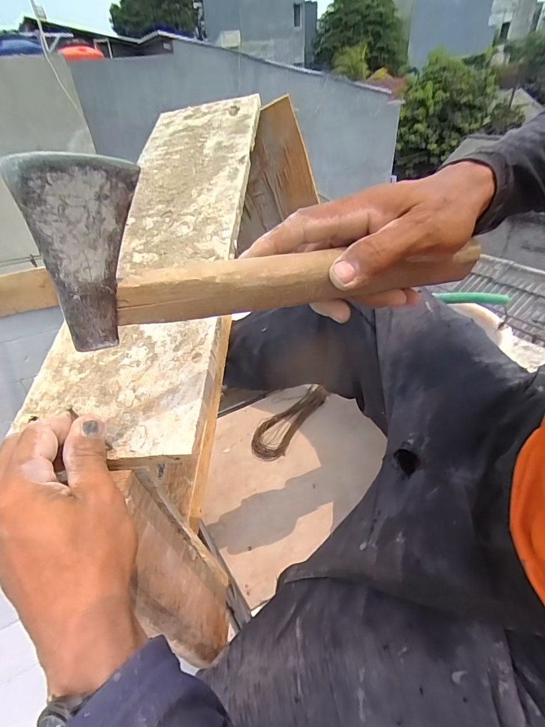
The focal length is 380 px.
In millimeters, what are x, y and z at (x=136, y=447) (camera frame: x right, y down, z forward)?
(-102, 63, 275)

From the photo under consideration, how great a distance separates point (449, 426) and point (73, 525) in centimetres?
39.3

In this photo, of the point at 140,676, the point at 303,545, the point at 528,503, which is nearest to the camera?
the point at 140,676

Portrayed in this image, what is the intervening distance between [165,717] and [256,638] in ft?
0.678

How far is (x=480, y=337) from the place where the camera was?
0.513 meters

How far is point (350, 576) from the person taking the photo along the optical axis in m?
0.344

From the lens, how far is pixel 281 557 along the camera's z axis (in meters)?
0.518

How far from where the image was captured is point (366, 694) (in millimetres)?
283

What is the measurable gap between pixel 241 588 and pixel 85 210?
0.474m

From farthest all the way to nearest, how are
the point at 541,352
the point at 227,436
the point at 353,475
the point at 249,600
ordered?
the point at 541,352, the point at 227,436, the point at 353,475, the point at 249,600

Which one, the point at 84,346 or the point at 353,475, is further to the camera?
the point at 353,475

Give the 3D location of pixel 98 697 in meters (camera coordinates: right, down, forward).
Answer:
(-0.076, 0.147, 0.151)

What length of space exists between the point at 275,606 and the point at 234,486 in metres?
0.271

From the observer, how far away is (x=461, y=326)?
0.514m

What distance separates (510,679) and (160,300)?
1.238 feet

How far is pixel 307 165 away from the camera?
2.363ft

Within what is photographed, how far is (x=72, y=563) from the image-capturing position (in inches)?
7.40

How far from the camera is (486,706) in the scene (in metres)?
0.271

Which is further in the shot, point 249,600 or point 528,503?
point 249,600

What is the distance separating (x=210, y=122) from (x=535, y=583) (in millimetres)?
713

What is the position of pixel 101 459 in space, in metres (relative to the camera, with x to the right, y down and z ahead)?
(-0.115, 0.065, 0.245)

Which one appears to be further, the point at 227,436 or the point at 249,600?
the point at 227,436

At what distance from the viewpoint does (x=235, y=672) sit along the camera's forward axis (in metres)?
0.321
